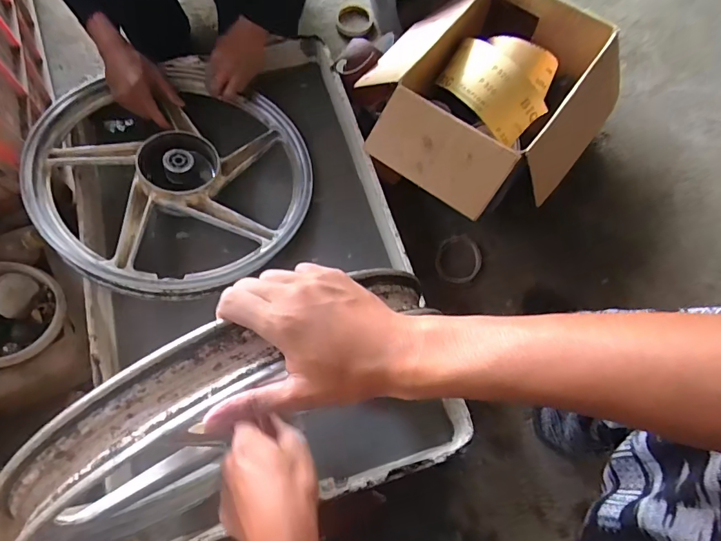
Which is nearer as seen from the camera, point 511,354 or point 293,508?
point 511,354

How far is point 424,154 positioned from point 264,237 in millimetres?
297

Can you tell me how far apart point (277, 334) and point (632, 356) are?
194mm

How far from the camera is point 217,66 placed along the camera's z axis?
2.555 ft

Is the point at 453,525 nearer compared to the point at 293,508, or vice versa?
the point at 293,508

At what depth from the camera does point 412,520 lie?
2.116 feet

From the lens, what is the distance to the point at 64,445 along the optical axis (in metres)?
0.286

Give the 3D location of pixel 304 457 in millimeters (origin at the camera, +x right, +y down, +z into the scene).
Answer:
(-45, 152, 353)

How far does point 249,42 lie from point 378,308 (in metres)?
0.656

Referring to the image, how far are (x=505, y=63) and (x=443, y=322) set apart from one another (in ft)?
1.961

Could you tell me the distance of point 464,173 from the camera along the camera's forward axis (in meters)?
0.674

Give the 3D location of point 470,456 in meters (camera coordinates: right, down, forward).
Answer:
(0.168, 0.284, 0.663)

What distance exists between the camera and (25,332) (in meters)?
0.620

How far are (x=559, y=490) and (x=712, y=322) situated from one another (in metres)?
0.536

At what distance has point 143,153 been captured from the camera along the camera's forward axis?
0.712 m

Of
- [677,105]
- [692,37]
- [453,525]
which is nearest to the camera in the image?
[453,525]

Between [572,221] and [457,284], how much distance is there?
217 millimetres

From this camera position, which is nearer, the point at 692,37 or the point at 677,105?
the point at 677,105

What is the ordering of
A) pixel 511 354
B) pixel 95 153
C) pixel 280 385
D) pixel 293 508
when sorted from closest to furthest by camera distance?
1. pixel 511 354
2. pixel 280 385
3. pixel 293 508
4. pixel 95 153

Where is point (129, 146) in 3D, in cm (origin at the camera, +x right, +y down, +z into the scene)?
(-39.2, -21.1, 73.7)

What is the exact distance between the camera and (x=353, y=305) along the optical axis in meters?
0.289

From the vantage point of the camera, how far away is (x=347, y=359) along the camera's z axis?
10.61 inches

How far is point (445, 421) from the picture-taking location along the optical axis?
648 millimetres
